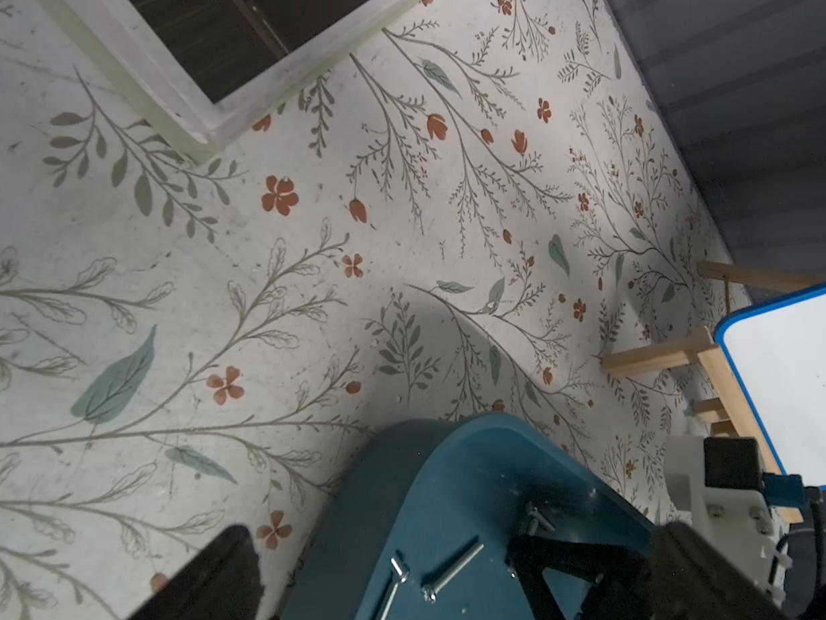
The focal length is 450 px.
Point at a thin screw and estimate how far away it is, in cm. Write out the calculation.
Position in the image: (435, 586)
Endpoints: (424, 597), (478, 540)
Size in pixels = sqrt((478 - 424)**2 + (597 - 540)**2) = 79 px
Real size ~ 4.0 cm
Distance = focal length * real size / size in pixels = 450 * 4.0 / 79 = 22.8 cm
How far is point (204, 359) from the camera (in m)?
0.18
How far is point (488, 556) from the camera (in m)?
0.27
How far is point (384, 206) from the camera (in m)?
0.23
